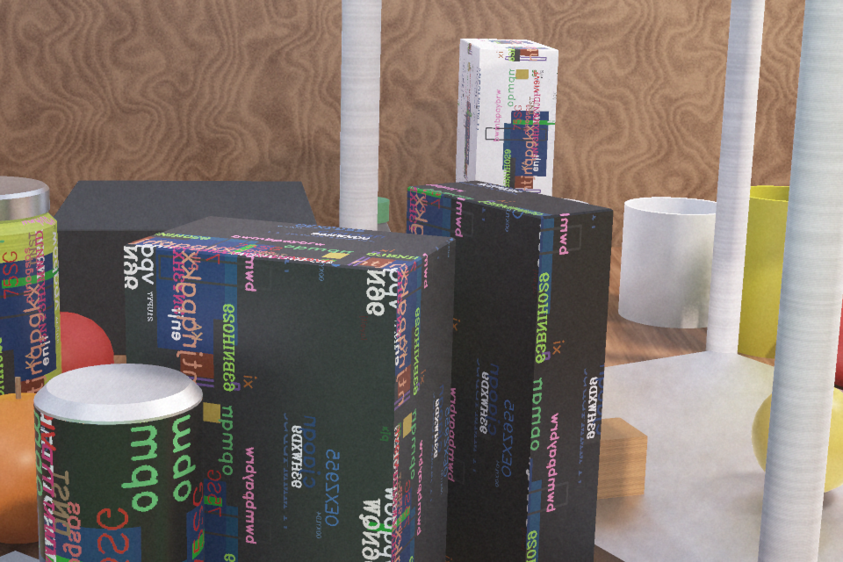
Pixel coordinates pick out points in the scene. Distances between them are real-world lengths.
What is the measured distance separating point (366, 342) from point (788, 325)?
159 millimetres

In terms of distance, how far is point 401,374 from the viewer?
459mm

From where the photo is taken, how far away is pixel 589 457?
58.3cm

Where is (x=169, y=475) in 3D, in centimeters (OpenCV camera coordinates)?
(-7.8, 6.1, 42.8)

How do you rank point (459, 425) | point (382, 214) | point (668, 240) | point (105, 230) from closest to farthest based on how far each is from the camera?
point (459, 425) < point (382, 214) < point (105, 230) < point (668, 240)

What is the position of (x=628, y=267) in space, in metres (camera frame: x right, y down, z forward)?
(0.164, -0.011, 1.088)

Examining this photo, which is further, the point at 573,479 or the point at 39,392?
the point at 573,479

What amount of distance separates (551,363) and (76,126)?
0.911 meters

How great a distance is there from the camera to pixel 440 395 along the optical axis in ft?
1.653

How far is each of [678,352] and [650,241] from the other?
0.344ft

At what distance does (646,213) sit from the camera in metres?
1.064

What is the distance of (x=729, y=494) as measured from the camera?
0.695 m

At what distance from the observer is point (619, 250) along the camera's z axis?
1.370 m

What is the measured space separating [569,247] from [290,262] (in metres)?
0.141

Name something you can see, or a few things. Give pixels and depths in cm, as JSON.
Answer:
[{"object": "mug", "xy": [666, 262], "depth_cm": 106.2}]

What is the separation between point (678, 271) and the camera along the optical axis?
1.062 metres

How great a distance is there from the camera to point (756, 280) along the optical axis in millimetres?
987
